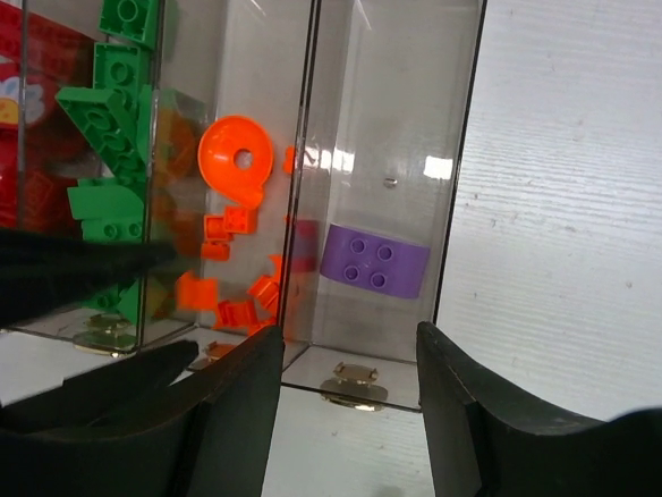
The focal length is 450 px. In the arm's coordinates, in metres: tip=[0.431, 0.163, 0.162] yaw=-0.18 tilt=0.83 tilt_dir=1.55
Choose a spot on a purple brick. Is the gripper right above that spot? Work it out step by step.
Purple brick: at (376, 263)
Spot straight below the gripper: (388, 298)
Gap right in the picture ≈ -0.006 m
Gap up in the picture ≈ 0.019 m
Picture right, in the arm's axes = (cos(yaw), sin(yaw)) = (cos(-0.18), sin(-0.18)) = (0.984, -0.179)
Picture up, in the arm's axes = (-sin(yaw), cos(yaw)) = (0.179, 0.984)
Move = gap right × picture right + gap up × picture up = -0.006 × (0.984, -0.179) + 0.019 × (0.179, 0.984) = (-0.003, 0.020) m
New position = tip + move = (0.431, 0.163) + (-0.003, 0.020) = (0.428, 0.183) m
Length of the move = √((-0.003)² + 0.020²) = 0.02022 m
Lined up (within 0.02 m)? 0.02022 ≥ 0.02, so no
